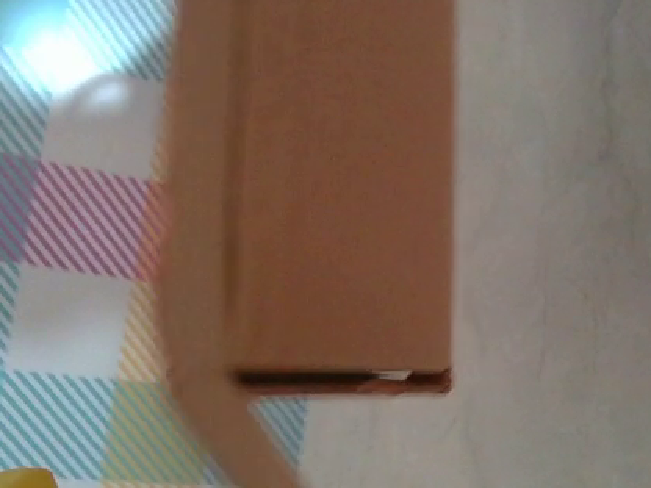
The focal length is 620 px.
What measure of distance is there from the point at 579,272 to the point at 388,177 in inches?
6.76

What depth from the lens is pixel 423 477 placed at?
33.3cm

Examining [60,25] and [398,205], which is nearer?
[398,205]

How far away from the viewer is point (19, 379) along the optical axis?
1.694ft

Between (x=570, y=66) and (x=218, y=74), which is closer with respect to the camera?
(x=218, y=74)

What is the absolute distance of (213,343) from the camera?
0.087 meters

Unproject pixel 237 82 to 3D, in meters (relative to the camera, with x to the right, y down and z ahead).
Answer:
(-0.013, -0.025, 0.097)

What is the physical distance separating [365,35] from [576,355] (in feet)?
0.587

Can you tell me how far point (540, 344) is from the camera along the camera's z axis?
25.8cm

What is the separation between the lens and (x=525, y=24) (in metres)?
0.315

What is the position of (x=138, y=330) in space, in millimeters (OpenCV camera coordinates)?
(-162, 76, 543)

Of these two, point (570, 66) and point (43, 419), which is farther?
point (43, 419)

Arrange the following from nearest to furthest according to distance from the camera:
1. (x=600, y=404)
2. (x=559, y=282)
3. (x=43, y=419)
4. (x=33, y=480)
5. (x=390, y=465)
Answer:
(x=33, y=480) < (x=600, y=404) < (x=559, y=282) < (x=390, y=465) < (x=43, y=419)

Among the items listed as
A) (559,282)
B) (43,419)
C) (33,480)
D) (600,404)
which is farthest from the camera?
(43,419)

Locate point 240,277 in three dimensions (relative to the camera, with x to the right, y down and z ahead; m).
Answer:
(-0.012, 0.005, 0.091)

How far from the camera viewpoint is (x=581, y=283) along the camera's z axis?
0.789 feet

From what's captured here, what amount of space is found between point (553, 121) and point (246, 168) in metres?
0.221

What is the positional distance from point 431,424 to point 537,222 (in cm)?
13.1

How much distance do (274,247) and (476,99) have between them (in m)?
0.288

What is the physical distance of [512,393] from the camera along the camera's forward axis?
270mm

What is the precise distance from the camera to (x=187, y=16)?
0.094 meters

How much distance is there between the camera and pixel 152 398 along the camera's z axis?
543 millimetres

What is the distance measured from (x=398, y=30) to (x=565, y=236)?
177mm
